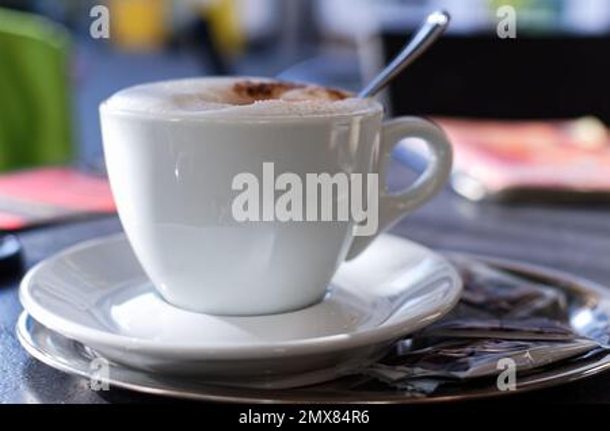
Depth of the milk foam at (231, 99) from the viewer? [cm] 44.7 centimeters.
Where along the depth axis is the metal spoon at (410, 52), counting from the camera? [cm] 48.1 centimeters.
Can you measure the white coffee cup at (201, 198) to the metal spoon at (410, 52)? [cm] 10.6 centimeters.
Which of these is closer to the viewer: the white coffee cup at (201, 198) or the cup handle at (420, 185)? The white coffee cup.
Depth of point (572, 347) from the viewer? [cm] 41.0 centimeters.
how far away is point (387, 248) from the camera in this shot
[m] 0.514 meters.
